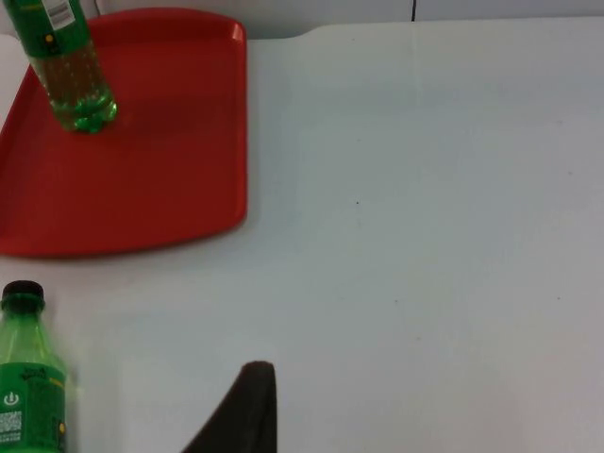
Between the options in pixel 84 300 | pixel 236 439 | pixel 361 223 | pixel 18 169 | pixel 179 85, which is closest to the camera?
pixel 236 439

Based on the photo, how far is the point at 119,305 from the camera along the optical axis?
18.60 inches

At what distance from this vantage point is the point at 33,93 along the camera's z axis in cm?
65.8

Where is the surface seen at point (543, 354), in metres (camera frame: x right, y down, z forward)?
(0.176, 0.081, 0.421)

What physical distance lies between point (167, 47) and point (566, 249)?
511mm

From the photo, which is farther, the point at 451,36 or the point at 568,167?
the point at 451,36

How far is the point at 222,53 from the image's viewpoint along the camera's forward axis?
0.697 m

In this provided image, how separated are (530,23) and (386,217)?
0.366 m

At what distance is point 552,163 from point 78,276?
442 mm

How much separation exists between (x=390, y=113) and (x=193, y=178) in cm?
21.7

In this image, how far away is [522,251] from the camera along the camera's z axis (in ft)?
1.584

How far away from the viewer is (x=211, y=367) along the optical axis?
43.1cm

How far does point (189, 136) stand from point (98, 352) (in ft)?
0.829

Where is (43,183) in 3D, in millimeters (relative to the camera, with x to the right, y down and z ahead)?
(-252, -58, 568)

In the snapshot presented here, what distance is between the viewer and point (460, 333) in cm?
43.6

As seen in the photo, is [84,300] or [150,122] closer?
[84,300]

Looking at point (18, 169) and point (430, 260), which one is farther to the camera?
point (18, 169)

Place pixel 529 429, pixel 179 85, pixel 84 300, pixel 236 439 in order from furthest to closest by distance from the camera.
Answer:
pixel 179 85 > pixel 84 300 > pixel 529 429 > pixel 236 439

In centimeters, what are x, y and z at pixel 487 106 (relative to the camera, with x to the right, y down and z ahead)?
(19.5, -14.4, 60.7)

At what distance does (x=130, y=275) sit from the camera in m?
0.492

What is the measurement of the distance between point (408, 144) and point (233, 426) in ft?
1.697

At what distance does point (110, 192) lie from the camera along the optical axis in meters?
0.554

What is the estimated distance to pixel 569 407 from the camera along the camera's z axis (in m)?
0.395
